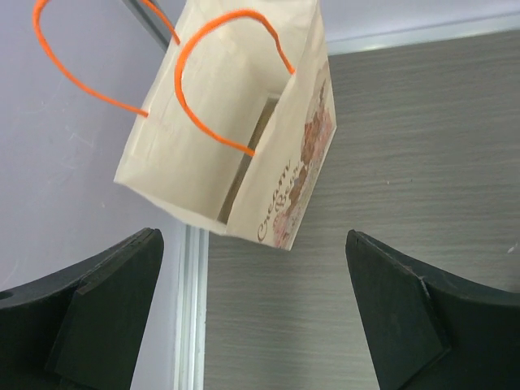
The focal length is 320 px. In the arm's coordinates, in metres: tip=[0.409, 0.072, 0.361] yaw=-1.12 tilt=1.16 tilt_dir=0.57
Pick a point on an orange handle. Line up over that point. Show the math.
Orange handle: at (62, 68)
Going straight down, the gripper lands at: (312, 267)
Gap right in the image ≈ -0.227 m
Gap up in the image ≈ 0.191 m
Image right, in the arm's axes = (cos(yaw), sin(yaw)) = (cos(-1.12), sin(-1.12)) = (0.436, -0.900)
Image up, in the arm's axes = (-sin(yaw), cos(yaw)) = (0.900, 0.436)
Move = gap right * image right + gap up * image up = -0.227 * (0.436, -0.900) + 0.191 * (0.900, 0.436) = (0.073, 0.288) m
Target = tip + move = (0.409, 0.072) + (0.073, 0.288) = (0.482, 0.360) m
Length of the move = sqrt(0.073^2 + 0.288^2) = 0.297 m
Lined up to begin with (within 0.02 m)? 0.297 >= 0.02, so no
